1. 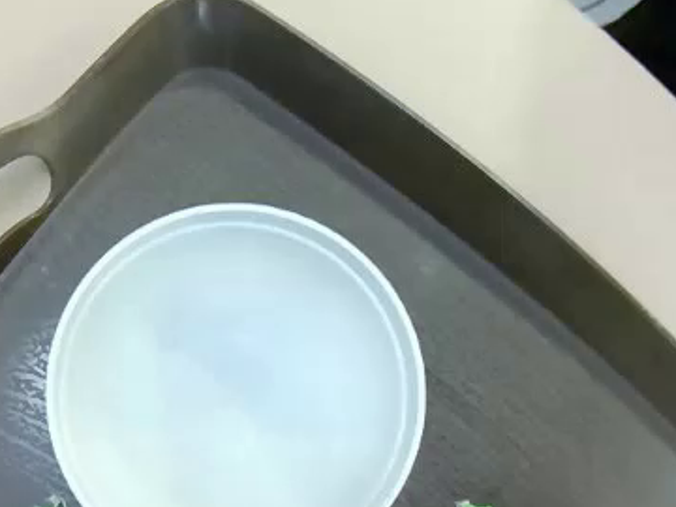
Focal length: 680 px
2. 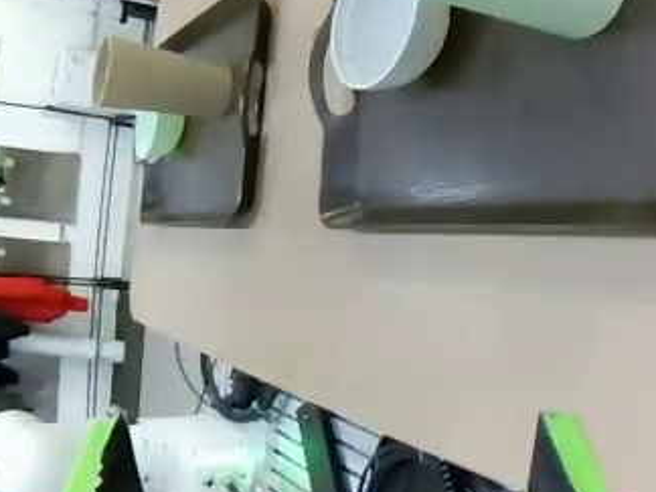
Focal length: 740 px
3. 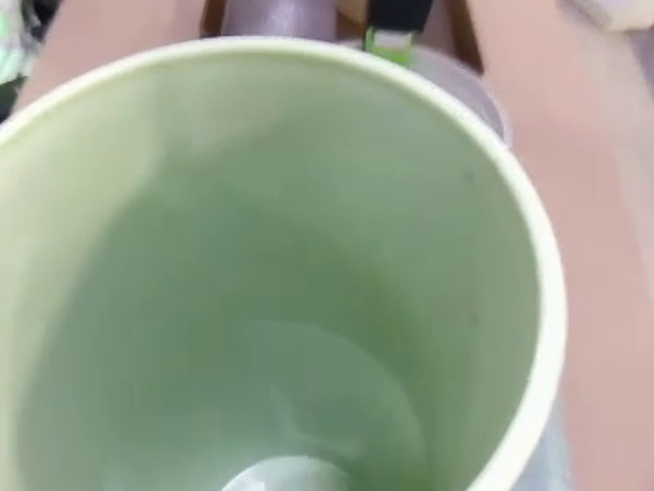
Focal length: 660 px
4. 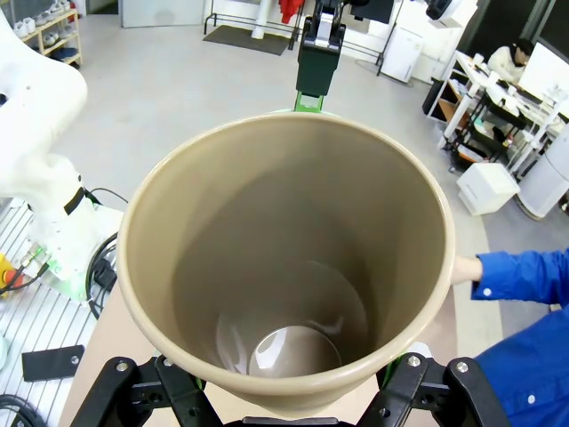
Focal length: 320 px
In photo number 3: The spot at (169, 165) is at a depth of 4.9 inches.
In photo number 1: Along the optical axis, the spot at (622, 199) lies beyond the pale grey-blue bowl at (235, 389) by 3.3 inches.
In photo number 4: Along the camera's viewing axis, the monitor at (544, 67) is 64.5 inches out.
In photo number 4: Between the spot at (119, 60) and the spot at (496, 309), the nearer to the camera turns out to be the spot at (496, 309).
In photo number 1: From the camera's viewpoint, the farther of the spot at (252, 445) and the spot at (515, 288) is the spot at (515, 288).
